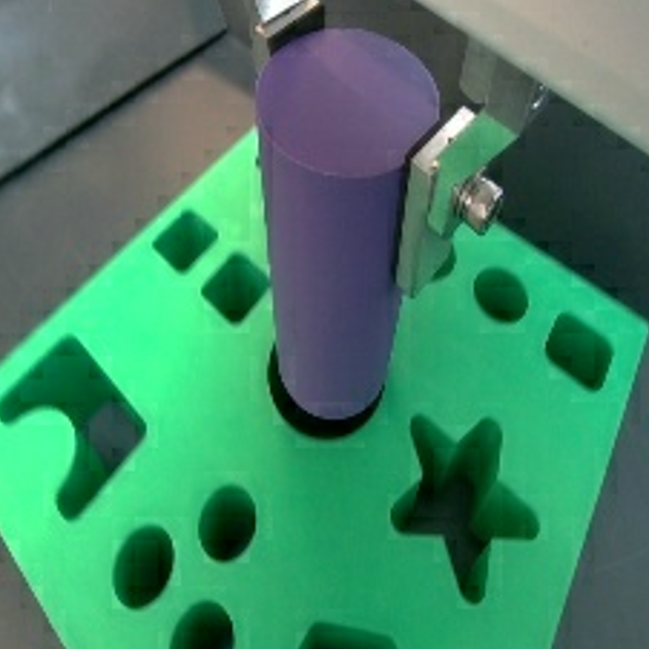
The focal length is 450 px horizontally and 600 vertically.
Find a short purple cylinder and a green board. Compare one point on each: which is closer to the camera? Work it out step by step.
Short purple cylinder: pixel (340, 113), depth ≈ 11.7 cm
Green board: pixel (136, 460), depth ≈ 18.0 cm
Compare the depths: 11.7 < 18.0
Closer to the camera: short purple cylinder
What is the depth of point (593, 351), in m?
0.216
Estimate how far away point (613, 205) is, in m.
0.261
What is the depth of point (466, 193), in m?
0.110
